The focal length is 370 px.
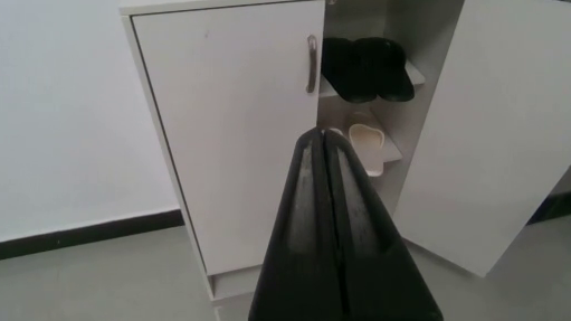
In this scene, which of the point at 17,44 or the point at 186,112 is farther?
the point at 17,44

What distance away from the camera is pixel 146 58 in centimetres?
51.8

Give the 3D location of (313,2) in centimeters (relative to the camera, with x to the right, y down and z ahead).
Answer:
(4.1, -23.3, 53.5)

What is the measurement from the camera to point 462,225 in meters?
0.896

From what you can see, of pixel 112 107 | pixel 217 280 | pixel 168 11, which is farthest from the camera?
pixel 217 280

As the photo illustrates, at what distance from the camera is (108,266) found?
1.157 m

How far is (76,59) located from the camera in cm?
81.2

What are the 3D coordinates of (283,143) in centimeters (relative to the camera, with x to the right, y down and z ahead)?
(-0.4, -3.3, 71.4)

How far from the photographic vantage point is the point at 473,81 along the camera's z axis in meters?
0.683

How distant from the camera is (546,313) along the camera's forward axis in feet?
3.588

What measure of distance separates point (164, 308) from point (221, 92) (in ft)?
2.537

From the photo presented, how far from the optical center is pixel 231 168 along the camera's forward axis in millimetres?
723

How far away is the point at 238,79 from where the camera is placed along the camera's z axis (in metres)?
0.588

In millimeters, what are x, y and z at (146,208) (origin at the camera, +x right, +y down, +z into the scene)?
(-446, 155, 1184)

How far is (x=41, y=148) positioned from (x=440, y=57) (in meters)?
0.979

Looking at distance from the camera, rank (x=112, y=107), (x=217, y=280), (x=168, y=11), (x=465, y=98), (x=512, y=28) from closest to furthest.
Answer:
(x=168, y=11), (x=512, y=28), (x=465, y=98), (x=112, y=107), (x=217, y=280)

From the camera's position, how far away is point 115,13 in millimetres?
758

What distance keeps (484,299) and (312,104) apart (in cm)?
90.7

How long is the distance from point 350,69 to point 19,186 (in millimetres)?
936

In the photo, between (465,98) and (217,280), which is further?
(217,280)

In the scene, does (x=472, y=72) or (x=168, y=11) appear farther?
(x=472, y=72)

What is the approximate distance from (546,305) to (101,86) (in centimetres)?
141.9

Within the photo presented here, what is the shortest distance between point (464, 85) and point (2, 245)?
1346 mm
